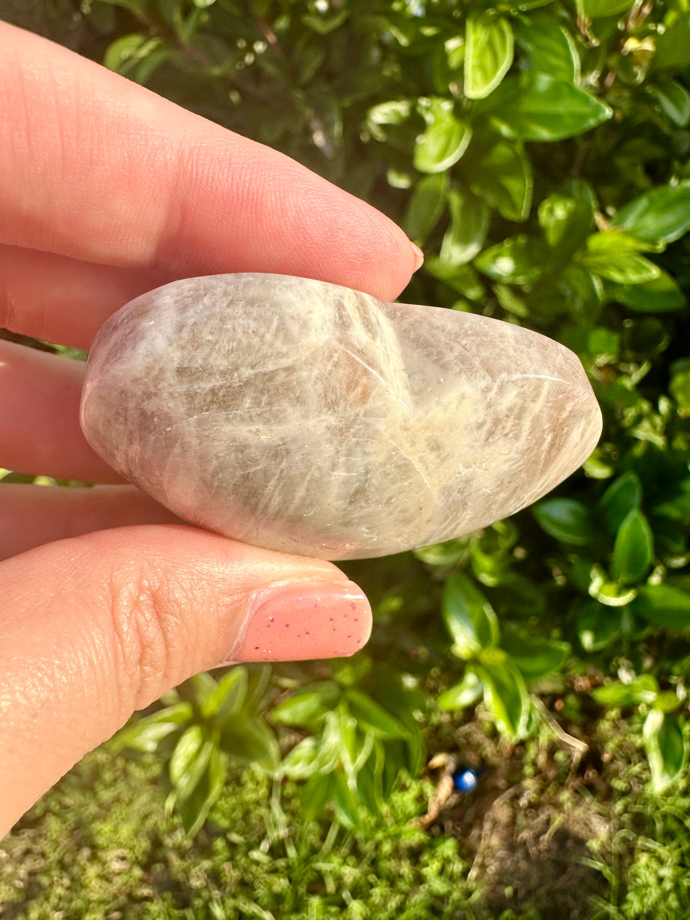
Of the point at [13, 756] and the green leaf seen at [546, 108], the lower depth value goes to the point at [13, 756].
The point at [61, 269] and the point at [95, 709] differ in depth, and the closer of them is the point at [95, 709].
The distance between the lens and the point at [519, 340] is 34 centimetres.
